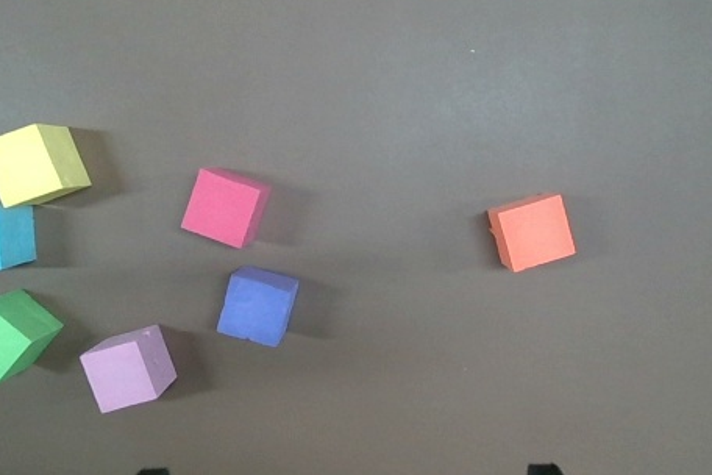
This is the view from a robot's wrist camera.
If the photo is rotated 90 degrees clockwise, which ends up farther left: the pink block @ (225,205) or the blue block @ (259,297)?
Answer: the blue block
Sweeping upward from the bottom border of the picture, would the blue block @ (259,297) be reached before the pink block @ (225,205)?
Answer: yes
